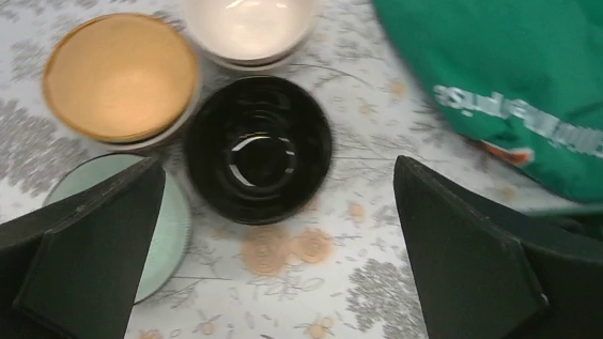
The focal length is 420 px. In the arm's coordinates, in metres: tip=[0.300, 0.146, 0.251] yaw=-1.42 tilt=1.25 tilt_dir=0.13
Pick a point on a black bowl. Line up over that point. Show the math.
Black bowl: pixel (258, 145)
Where the gripper would land: (272, 224)
Error right in the picture: about -0.012 m
Error up in the picture: about 0.069 m
Picture right, in the arm's axes = (cos(yaw), sin(yaw)) = (cos(-1.42), sin(-1.42)) = (0.150, -0.989)
Picture up, in the arm's axes = (-sin(yaw), cos(yaw)) = (0.989, 0.150)
Move = error right * picture right + error up * picture up = -0.012 * (0.150, -0.989) + 0.069 * (0.989, 0.150) = (0.066, 0.022) m
Target = tip + move = (0.300, 0.146) + (0.066, 0.022) = (0.366, 0.168) m
Length of the move = sqrt(0.066^2 + 0.022^2) = 0.070 m
Lined up before moving (within 0.02 m)? 0.070 >= 0.02, so no
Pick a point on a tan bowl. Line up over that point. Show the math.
Tan bowl: pixel (121, 77)
Where the gripper would land: (272, 224)
Error right in the picture: about -0.130 m
Error up in the picture: about 0.124 m
Picture right, in the arm's axes = (cos(yaw), sin(yaw)) = (cos(-1.42), sin(-1.42)) = (0.150, -0.989)
Picture up, in the arm's axes = (-sin(yaw), cos(yaw)) = (0.989, 0.150)
Move = error right * picture right + error up * picture up = -0.130 * (0.150, -0.989) + 0.124 * (0.989, 0.150) = (0.103, 0.147) m
Target = tip + move = (0.300, 0.146) + (0.103, 0.147) = (0.403, 0.293) m
Length of the move = sqrt(0.103^2 + 0.147^2) = 0.179 m
Lined up before moving (within 0.02 m)? 0.179 >= 0.02, so no
